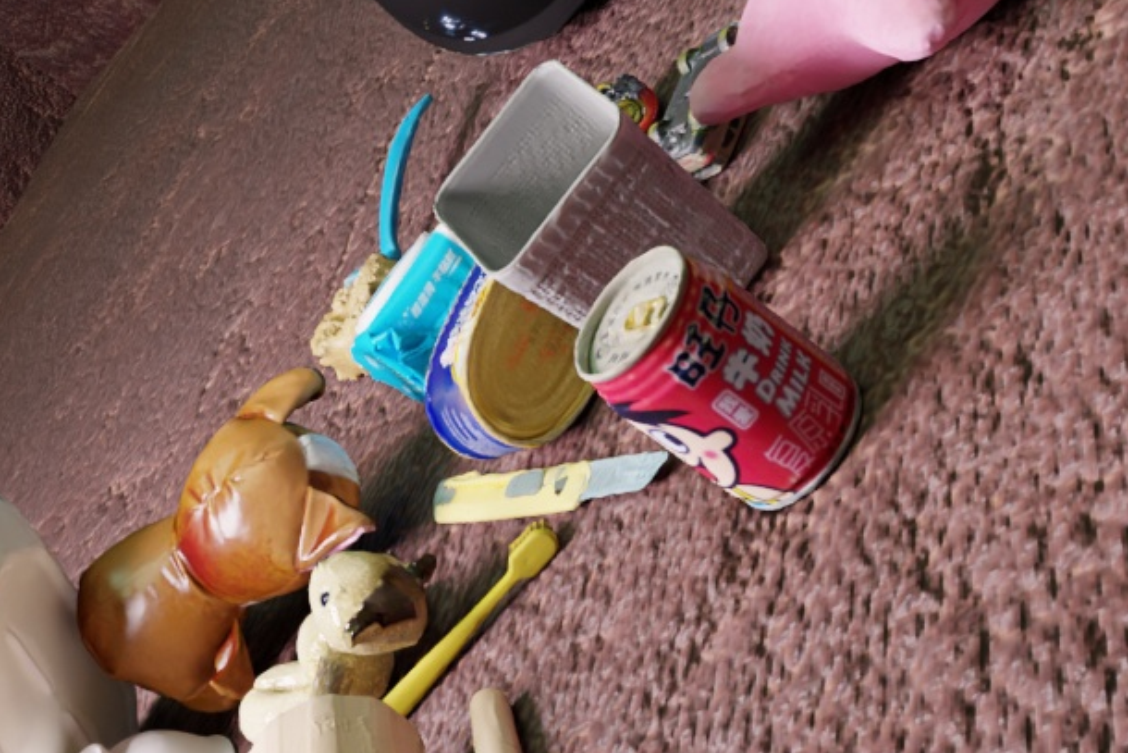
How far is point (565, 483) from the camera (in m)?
0.80
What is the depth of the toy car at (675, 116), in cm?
87.8
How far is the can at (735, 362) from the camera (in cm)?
64.7
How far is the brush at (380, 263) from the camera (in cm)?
116.6
